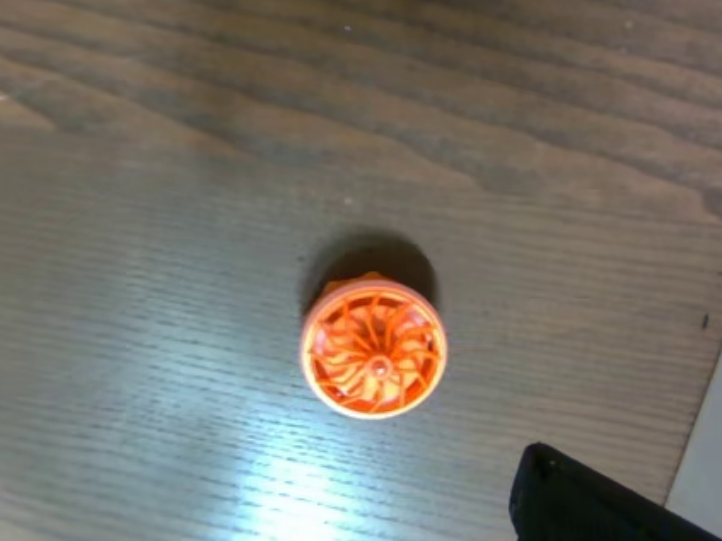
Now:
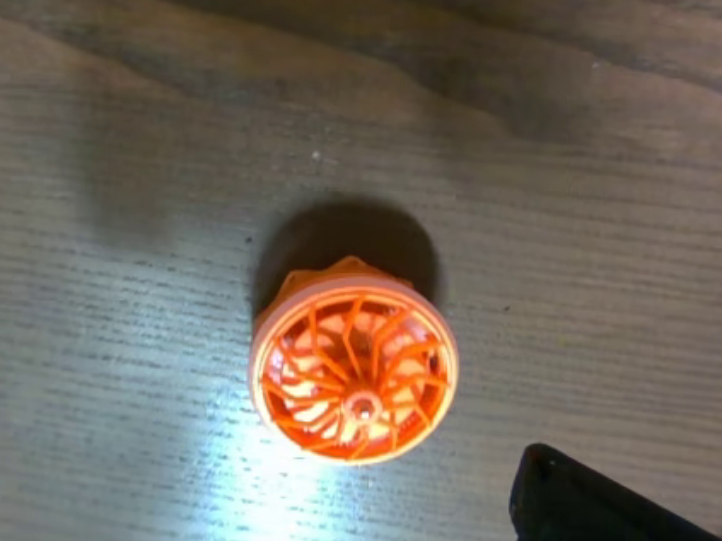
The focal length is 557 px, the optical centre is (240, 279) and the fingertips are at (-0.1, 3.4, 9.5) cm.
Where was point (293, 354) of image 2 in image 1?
[332, 334]
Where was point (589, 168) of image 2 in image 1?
[539, 213]
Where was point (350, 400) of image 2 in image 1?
[370, 361]
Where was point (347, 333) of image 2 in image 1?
[369, 319]
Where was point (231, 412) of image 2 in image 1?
[283, 386]
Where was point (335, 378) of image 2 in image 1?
[361, 348]
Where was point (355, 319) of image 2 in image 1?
[375, 310]
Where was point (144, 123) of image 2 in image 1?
[233, 178]
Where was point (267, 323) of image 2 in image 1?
[313, 311]
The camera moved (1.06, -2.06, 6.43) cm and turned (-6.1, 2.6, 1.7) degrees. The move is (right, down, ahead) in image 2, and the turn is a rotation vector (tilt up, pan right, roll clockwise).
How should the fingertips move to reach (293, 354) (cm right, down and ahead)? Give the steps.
Same point in image 1: (332, 334)
Lens distortion: small
Corrected for the turn = (332, 334) rotated by (6.1, -2.6, -1.7) degrees = (307, 272)
Disparity in y = 272 - 354 = -82 px
Pixels from centre = 272 - 279 = -7 px
Depth = (focal length × move down - pixels from centre × move ahead) / disparity = (557 × (-2.06) - (-7) × 6.43) / (-82) = (-1147.42 - (-45.01)) / (-82) = -1102.41 / (-82) = 13.4 cm
Right of the camera = (x - centre x) × depth / focal length = (293 - 240) × 13.4 / 557 = 1.3 cm
Down from the camera = (y - centre y) × depth / focal length = (354 - 279) × 13.4 / 557 = 1.8 cm
From the fingertips = (right, down, depth) - fingertips = (1.3, 1.8, 13.4) - (-0.1, 3.4, 9.5) = (1.4, -1.6, 3.9) cm
Between the fingers? no
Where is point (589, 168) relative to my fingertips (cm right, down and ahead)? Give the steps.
Same point in image 1: (539, 213)
Lens distortion: small
Corrected for the turn = (539, 213) rotated by (6.1, -2.6, -1.7) degrees = (510, 146)
Disparity in x = 510 - 589 = -79 px
Pixels from centre = 510 - 240 = 270 px
Depth = (focal length × move right - pixels from centre × move ahead) / disparity = (557 × 1.06 - 270 × 6.43) / (-79) = (590.42 - 1736.1) / (-79) = -1145.68 / (-79) = 14.5 cm
Right of the camera ≈ 9.2 cm
Down from the camera ≈ -3.0 cm
From the fingertips = (right, down, depth) - fingertips = (9.2, -3.0, 14.5) - (-0.1, 3.4, 9.5) = (9.3, -6.4, 5.0) cm
Between the fingers? no
